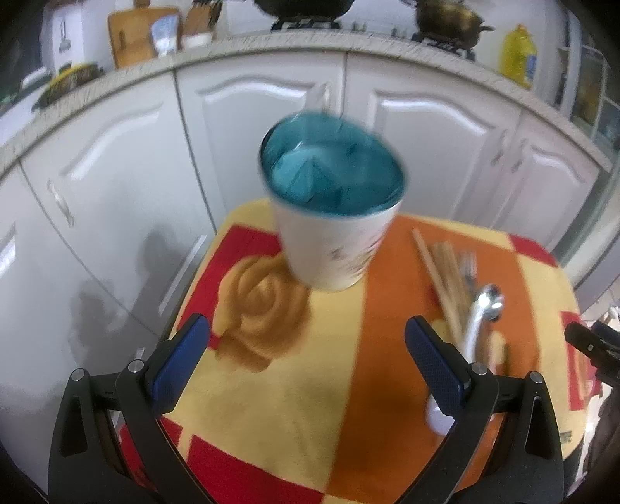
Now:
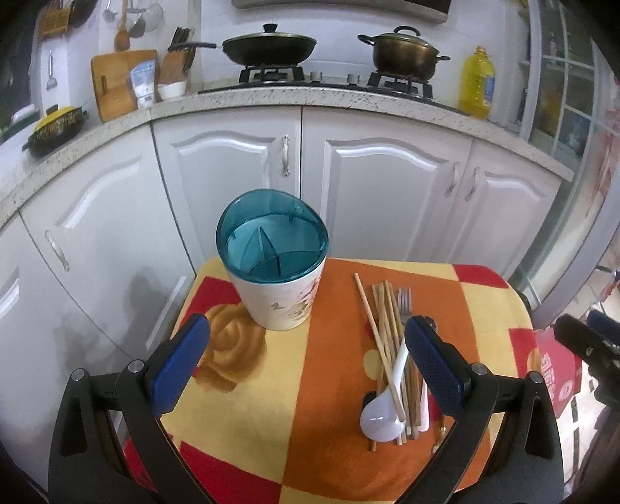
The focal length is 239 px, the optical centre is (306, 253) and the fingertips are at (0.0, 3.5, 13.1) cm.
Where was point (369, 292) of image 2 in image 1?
[430, 252]
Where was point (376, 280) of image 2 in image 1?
[436, 240]
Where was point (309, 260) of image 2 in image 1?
[381, 197]
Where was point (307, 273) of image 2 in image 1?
[384, 209]
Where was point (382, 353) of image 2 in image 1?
[451, 322]
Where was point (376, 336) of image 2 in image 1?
[443, 302]
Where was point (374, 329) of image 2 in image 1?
[440, 294]
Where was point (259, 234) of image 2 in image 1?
[310, 167]
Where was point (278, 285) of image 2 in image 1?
[348, 222]
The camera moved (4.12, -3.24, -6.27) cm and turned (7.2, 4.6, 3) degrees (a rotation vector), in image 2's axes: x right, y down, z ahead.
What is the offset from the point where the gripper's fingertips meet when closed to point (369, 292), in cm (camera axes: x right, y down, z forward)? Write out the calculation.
In image 1: (430, 252)
Lens distortion: too large to triangulate
Estimated depth ≈ 35.4 cm
Right of the camera ≈ 9.5 cm
Down from the camera ≈ 5.9 cm
From the fingertips = (right, down, depth) − fingertips = (9.5, 5.9, 35.4) − (0.0, 3.5, 13.1) = (9.5, 2.4, 22.3) cm
Between the fingers? no
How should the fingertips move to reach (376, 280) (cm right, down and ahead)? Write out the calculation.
In image 1: (436, 240)
Lens distortion: too large to triangulate
Estimated depth ≈ 37.2 cm
Right of the camera ≈ 11.3 cm
Down from the camera ≈ 4.4 cm
From the fingertips = (right, down, depth) − fingertips = (11.3, 4.4, 37.2) − (0.0, 3.5, 13.1) = (11.3, 0.9, 24.1) cm
Between the fingers? no
